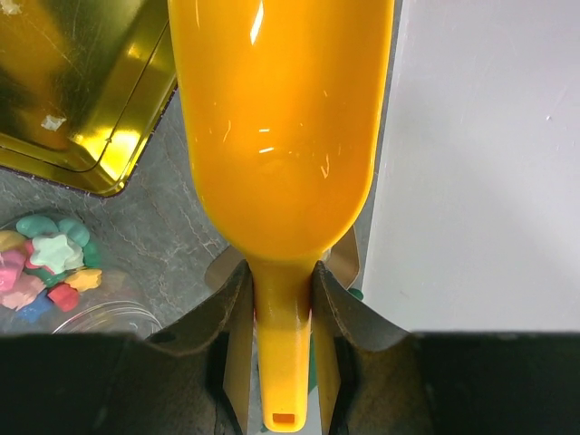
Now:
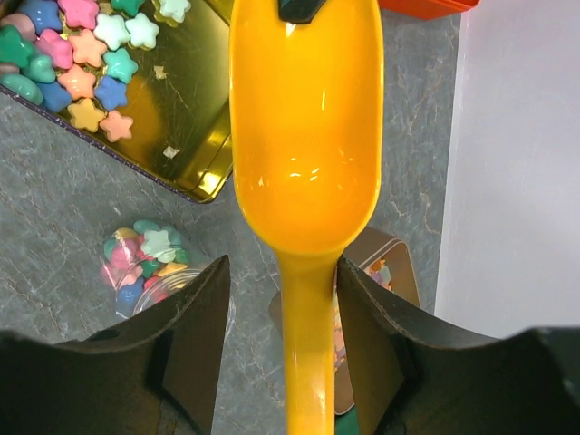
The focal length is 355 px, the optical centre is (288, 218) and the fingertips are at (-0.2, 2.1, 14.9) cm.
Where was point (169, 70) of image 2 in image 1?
[25, 1]
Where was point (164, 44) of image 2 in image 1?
out of view
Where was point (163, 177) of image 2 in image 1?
[46, 159]
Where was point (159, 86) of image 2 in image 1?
[13, 26]
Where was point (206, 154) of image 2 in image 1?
[103, 120]
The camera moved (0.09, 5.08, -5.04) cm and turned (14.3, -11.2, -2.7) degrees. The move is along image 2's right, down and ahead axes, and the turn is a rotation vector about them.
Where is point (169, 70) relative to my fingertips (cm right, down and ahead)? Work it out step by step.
Same point in image 1: (25, 1)
Lens distortion: small
Corrected for the turn = (25, 1) rotated by (-14.3, 11.2, 2.7) degrees = (146, 116)
Disparity in y = 116 - 70 = 46 px
Pixels from centre = 116 - 218 = -102 px
Depth = (focal length * move down - pixels from centre * move ahead) / disparity = (355 * 5.08 - (-102) * (-5.04)) / 46 = (1803.4 - 514.08) / 46 = 1289.32 / 46 = 28.0 cm
Right of the camera = (x - centre x) * depth / focal length = (169 - 288) * 28.0 / 355 = -9.4 cm
Down from the camera = (y - centre y) * depth / focal length = (70 - 218) * 28.0 / 355 = -11.7 cm
Offset = (right, down, depth) - fingertips = (-9.4, -11.7, 28.0) - (-0.2, 2.1, 14.9) = (-9.2, -13.8, 13.1) cm
Between the fingers? no
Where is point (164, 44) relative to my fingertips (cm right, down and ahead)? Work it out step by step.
Same point in image 1: out of view, so can't triangulate
Depth ≈ 28.1 cm
Right of the camera ≈ -9.9 cm
Down from the camera ≈ -13.9 cm
Offset = (right, down, depth) - fingertips = (-9.9, -13.9, 28.1) - (-0.2, 2.1, 14.9) = (-9.7, -16.0, 13.2) cm
Between the fingers? no
